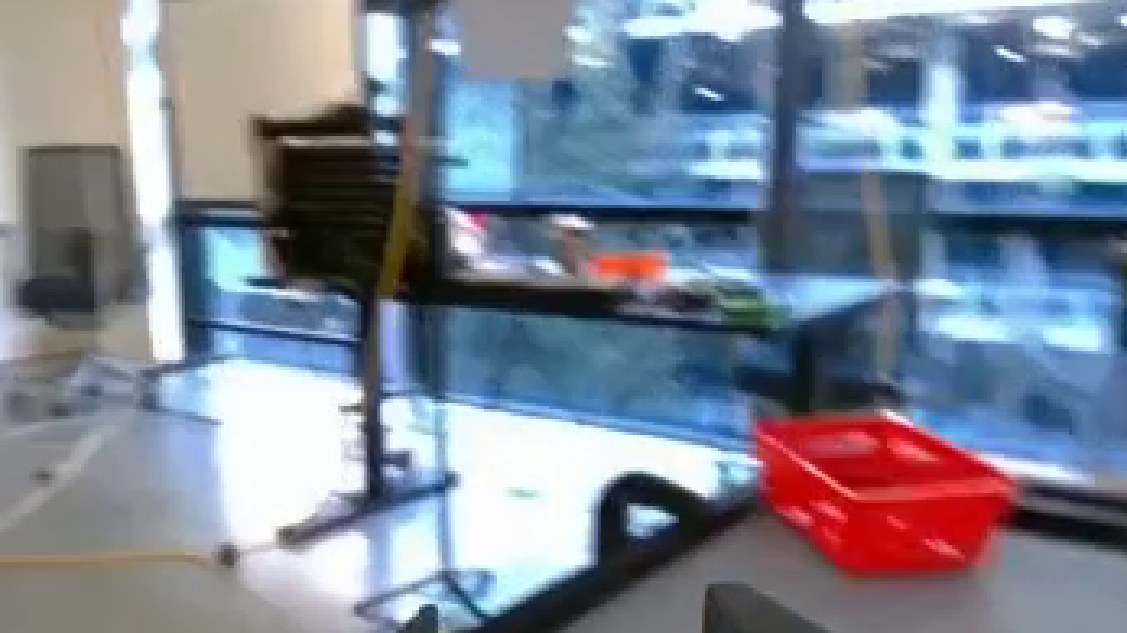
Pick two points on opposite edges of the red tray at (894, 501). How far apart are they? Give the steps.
Real size ≈ 15.1 cm
Edge pixels: (764, 495), (1014, 495)
Size in the image = 1014 - 764 = 250 px
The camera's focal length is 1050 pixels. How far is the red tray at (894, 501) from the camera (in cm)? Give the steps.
Depth = focal length * real size / size in the image = 1050 * 15.1 / 250 = 63.4 cm
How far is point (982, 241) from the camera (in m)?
3.111
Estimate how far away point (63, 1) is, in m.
4.122
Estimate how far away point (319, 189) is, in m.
2.519
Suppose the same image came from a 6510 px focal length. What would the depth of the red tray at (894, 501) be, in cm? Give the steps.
Depth = focal length * real size / size in the image = 6510 * 15.1 / 250 = 393.2 cm
